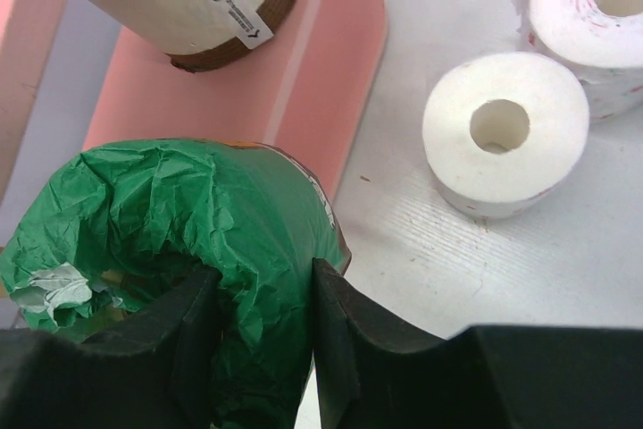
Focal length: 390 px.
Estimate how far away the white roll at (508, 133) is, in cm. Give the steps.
Actual size ≈ 11.2 cm
Endpoints: (483, 57), (531, 204)
Size in the image = √((531 − 483)² + (204 − 57)²) = 155 px
Distance = focal length × actual size ÷ size in the image = 390 × 11.2 ÷ 155 = 28.2 cm
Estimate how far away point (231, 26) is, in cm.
24.8
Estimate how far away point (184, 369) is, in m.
0.08
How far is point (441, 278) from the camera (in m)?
0.38
